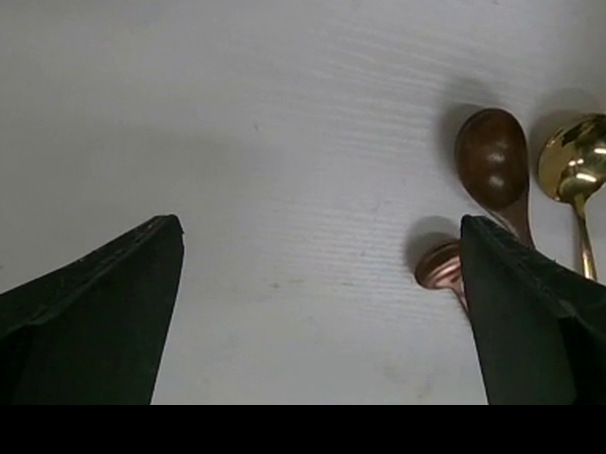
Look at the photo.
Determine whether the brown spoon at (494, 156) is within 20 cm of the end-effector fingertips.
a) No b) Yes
b)
